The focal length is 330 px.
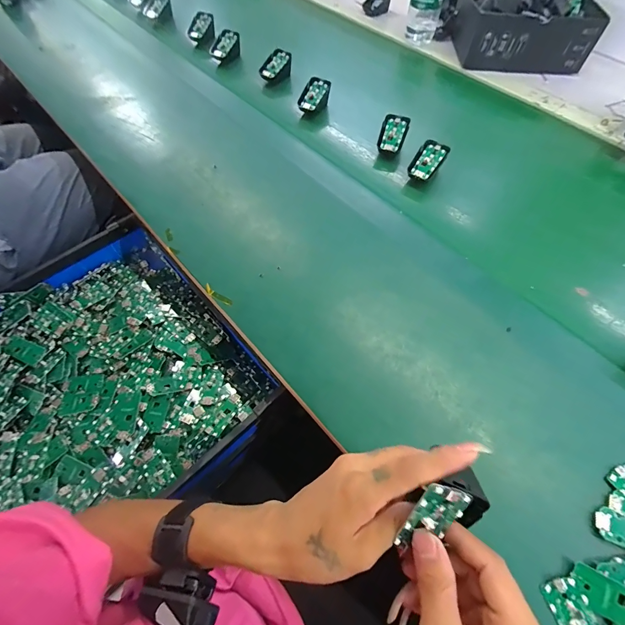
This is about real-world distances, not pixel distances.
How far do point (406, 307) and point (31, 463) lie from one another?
0.549 metres

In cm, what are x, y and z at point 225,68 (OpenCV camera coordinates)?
(-19.3, -54.3, 73.3)

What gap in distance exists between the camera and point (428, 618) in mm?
197

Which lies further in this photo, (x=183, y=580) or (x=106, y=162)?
(x=106, y=162)

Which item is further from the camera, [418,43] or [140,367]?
[418,43]

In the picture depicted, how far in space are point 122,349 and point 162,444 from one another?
0.571 feet

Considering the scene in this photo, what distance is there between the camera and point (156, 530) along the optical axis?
27.7 centimetres

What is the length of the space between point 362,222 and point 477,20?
500 millimetres

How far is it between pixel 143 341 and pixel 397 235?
17.07 inches

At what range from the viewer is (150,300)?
1.858 feet

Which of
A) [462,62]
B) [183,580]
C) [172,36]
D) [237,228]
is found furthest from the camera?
[172,36]

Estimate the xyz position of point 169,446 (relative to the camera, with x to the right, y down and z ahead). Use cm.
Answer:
(-19.4, 18.2, 44.7)

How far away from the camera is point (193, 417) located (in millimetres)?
465

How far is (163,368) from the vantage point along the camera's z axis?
505 mm

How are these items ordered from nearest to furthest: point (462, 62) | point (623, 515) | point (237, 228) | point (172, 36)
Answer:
point (623, 515)
point (237, 228)
point (462, 62)
point (172, 36)

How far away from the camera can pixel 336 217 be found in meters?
0.502

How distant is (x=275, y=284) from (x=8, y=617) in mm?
362

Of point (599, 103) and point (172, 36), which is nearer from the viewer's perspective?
point (599, 103)

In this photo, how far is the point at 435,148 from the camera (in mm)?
528

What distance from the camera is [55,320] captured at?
54.0cm

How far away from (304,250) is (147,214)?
254 millimetres

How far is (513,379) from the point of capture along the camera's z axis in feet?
1.241

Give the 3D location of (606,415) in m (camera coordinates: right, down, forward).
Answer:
(0.320, 0.112, 0.359)
